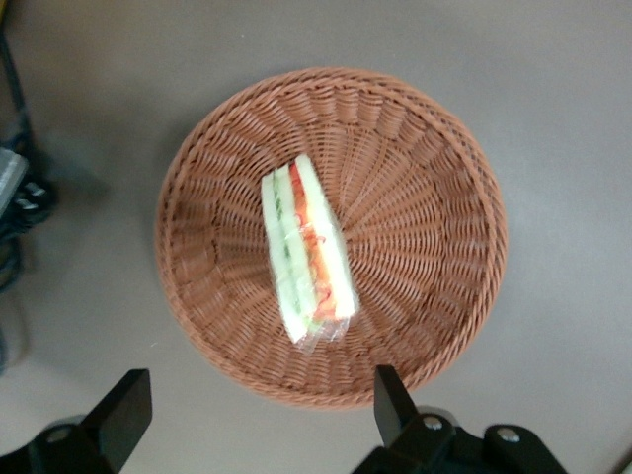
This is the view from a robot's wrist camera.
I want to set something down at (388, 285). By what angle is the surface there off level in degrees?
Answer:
about 3 deg
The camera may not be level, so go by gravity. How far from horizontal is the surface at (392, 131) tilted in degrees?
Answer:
about 60 deg
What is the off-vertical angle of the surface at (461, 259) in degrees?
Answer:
about 26 deg
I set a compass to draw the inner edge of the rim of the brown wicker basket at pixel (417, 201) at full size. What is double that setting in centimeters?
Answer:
about 27.4 cm
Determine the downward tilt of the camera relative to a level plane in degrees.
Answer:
about 78 deg
